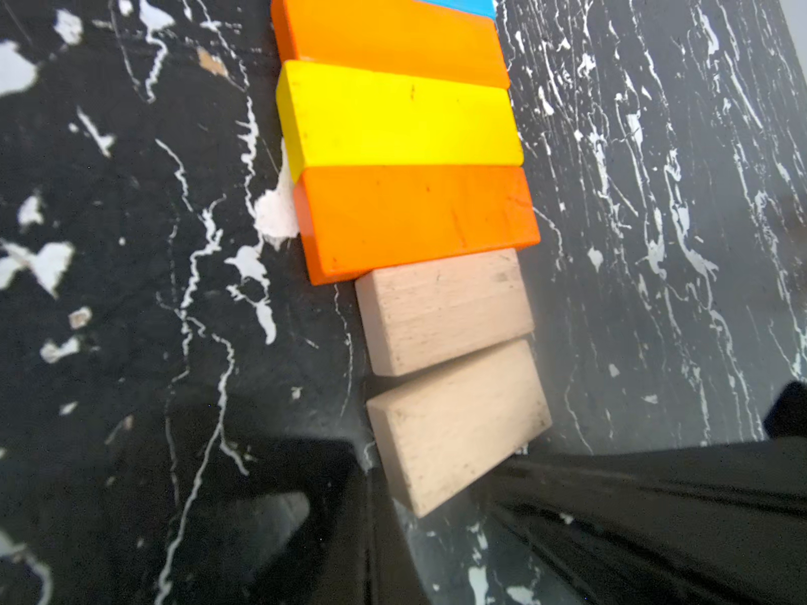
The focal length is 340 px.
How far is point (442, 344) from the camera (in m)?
0.10
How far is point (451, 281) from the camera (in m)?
0.11
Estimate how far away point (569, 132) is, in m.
0.17
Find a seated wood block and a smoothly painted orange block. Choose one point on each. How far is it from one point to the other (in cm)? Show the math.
Seated wood block: at (356, 116), depth ≈ 9.8 cm
Smoothly painted orange block: at (380, 217), depth ≈ 9.7 cm
Difference in the image plane ≈ 2.8 cm
Depth difference = 9.8 − 9.7 = 0.1 cm
Straight-line distance = √(difference in the image plane² + depth difference²) = √(2.8² + 0.1²) = 2.8 cm
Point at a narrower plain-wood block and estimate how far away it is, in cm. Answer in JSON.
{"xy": [454, 421], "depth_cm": 9.6}
